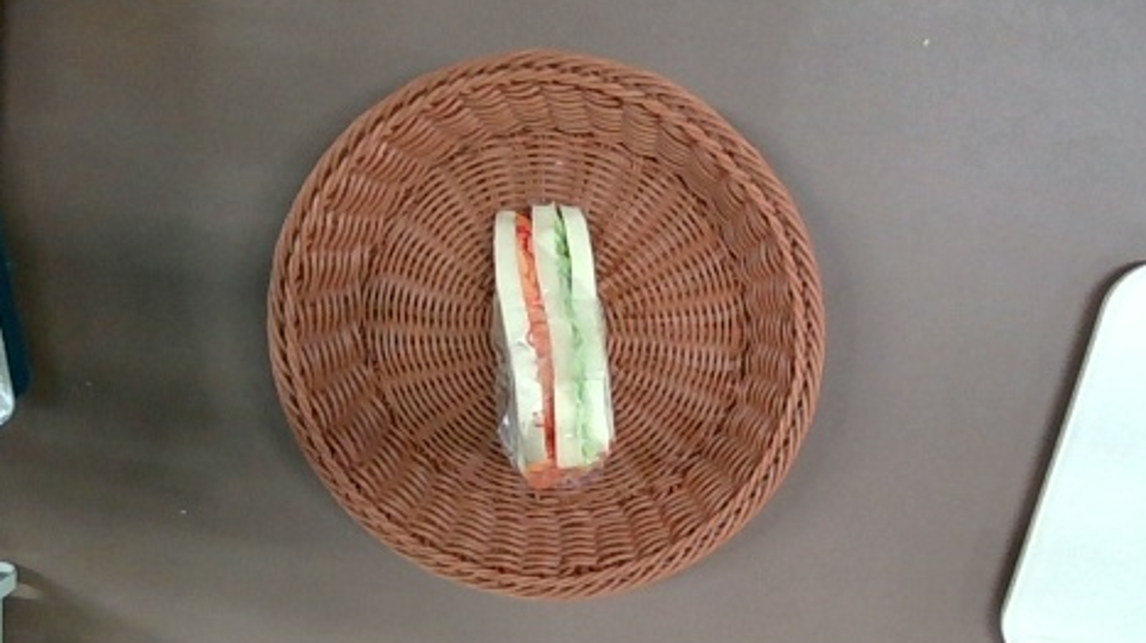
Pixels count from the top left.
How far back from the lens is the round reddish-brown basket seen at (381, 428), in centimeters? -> 55.3
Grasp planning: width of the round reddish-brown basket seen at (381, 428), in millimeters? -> 293
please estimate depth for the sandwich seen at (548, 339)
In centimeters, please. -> 46.5
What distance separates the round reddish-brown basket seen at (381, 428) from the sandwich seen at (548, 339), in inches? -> 5.8
